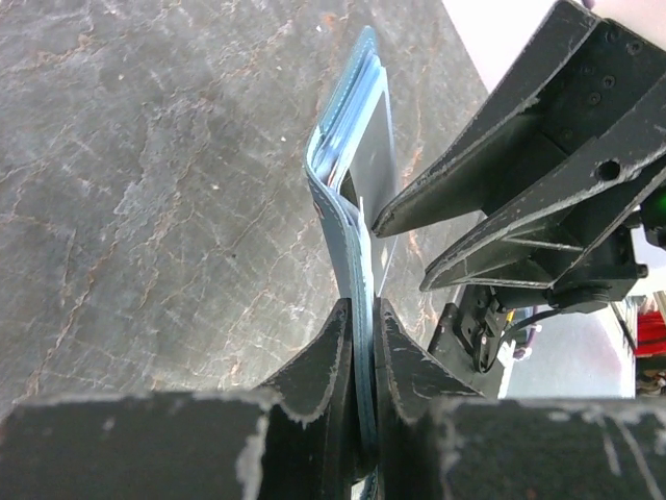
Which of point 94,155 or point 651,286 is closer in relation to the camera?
point 94,155

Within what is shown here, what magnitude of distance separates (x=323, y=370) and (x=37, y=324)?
17.1 cm

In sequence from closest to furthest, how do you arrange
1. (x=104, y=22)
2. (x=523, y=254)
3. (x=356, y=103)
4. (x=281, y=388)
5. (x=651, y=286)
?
(x=281, y=388)
(x=356, y=103)
(x=523, y=254)
(x=104, y=22)
(x=651, y=286)

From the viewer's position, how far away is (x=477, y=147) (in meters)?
0.183

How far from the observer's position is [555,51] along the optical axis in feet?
0.580

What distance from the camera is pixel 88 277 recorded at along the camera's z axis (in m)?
0.221

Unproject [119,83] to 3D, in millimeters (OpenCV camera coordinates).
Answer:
(-114, -89, 251)

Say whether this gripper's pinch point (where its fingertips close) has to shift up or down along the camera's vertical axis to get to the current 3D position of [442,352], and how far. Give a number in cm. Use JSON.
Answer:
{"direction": "down", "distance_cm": 7.6}

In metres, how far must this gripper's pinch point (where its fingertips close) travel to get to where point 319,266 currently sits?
0.178

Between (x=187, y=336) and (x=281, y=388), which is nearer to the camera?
(x=281, y=388)

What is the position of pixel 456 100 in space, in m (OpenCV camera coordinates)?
(0.153, -0.185, 0.545)

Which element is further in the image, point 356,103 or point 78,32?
point 78,32

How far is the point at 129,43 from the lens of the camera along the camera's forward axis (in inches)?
10.26

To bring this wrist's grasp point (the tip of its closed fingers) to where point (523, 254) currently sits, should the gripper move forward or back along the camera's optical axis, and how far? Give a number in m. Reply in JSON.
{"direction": "forward", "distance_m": 0.050}

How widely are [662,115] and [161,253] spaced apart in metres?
0.236

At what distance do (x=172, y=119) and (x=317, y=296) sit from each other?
14.5 cm

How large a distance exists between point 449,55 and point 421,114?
0.138 m

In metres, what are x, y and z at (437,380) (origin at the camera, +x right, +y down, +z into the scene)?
(0.019, 0.023, 0.079)

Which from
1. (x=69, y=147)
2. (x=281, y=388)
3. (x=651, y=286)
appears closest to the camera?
(x=281, y=388)

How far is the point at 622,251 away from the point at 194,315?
35.8 cm

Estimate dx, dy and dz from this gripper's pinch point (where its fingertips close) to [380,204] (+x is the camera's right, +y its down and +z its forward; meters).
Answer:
(0.010, -0.038, 0.041)

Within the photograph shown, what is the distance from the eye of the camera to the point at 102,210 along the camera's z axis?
0.760 feet

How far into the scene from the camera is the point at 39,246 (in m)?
0.210

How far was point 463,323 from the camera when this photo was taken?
0.430 meters

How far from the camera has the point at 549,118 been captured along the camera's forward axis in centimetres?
19.4

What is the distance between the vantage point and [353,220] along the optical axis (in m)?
0.127

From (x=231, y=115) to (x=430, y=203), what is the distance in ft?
0.547
